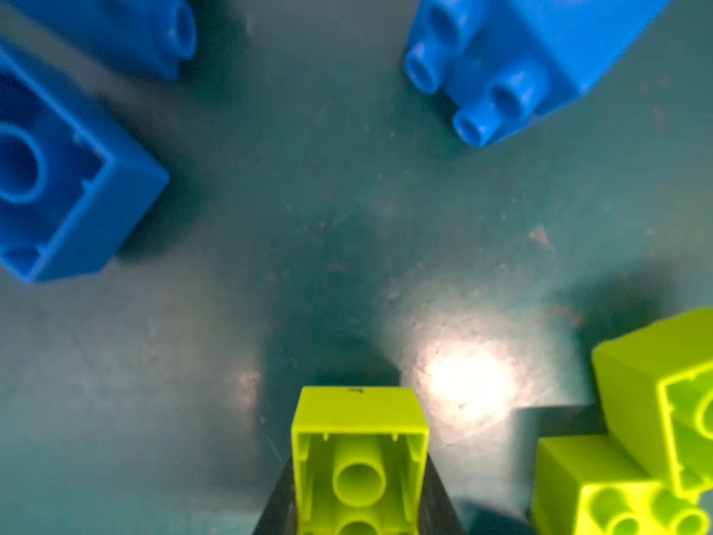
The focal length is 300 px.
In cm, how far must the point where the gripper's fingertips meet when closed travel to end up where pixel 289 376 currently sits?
3.1

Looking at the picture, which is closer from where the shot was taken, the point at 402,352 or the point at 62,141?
the point at 62,141

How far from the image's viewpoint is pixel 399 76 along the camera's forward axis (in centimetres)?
8.0

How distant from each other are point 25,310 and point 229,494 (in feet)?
0.27

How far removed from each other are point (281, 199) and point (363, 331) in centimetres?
4.3

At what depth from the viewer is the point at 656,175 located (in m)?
0.09

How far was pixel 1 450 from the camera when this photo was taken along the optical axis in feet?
0.30

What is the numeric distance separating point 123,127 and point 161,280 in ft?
0.12

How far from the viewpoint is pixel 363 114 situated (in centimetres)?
8.1

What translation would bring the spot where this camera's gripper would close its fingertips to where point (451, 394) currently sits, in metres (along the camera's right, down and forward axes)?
(0.033, -0.019, 0.003)

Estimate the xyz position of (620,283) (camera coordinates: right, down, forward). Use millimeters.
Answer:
(78, 5, 90)

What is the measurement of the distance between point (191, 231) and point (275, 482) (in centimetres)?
8.0

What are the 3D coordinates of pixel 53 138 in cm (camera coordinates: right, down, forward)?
(-6.4, -2.5, 6.3)

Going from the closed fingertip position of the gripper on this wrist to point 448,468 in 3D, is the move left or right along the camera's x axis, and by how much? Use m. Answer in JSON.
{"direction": "right", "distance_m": 0.034}

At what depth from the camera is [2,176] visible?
0.06 meters

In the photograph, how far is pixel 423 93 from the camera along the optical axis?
3.17 inches

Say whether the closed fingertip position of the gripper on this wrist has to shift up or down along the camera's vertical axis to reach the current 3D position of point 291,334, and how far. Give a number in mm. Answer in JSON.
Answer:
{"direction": "up", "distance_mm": 38}

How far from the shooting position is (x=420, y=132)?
0.269ft

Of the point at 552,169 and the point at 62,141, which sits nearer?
the point at 62,141

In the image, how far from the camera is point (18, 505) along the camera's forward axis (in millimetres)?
94

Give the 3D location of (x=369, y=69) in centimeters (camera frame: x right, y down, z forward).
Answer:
(0.3, -4.7, 8.0)

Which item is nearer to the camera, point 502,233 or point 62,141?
point 62,141

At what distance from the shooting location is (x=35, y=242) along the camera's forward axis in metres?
0.07

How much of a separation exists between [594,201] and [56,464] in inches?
7.22

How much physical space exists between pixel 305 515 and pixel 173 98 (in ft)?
0.34
